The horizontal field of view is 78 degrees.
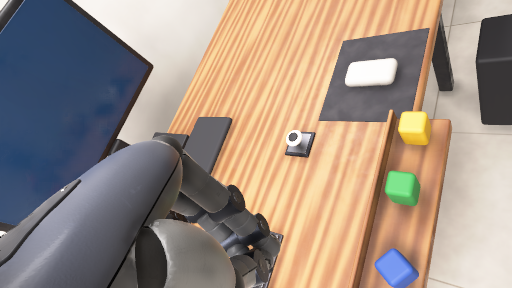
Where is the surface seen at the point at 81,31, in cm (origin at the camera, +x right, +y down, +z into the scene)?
(-49.0, -31.6, 88.8)

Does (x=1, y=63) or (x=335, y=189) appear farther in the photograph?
(x=1, y=63)

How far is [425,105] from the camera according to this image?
4.784ft

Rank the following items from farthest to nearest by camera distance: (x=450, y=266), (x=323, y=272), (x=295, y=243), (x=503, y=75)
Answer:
(x=450, y=266), (x=503, y=75), (x=295, y=243), (x=323, y=272)

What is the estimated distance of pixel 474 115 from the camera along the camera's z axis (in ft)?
4.329

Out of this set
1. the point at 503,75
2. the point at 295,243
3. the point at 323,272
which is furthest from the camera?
the point at 503,75

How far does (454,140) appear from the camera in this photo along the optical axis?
4.327 feet

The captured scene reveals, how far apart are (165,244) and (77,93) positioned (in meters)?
0.944

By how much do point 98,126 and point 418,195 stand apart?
85.8cm

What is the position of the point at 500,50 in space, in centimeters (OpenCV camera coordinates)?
(72.7, -27.8, 94.0)

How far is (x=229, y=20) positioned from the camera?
51.95 inches

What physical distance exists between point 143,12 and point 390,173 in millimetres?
1458

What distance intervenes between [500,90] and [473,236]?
1.698ft

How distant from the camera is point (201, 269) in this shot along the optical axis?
0.326 feet

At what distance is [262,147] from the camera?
2.909ft

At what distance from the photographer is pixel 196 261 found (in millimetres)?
98

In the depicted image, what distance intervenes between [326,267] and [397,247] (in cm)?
15.4

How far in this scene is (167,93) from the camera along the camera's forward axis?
1.692 meters

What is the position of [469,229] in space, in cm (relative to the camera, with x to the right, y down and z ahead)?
(77.7, 31.1, 115.2)

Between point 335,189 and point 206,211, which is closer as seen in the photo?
point 206,211

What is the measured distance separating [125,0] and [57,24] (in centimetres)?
74.0

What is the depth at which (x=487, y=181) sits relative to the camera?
1188mm

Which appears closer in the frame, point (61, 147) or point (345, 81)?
point (345, 81)
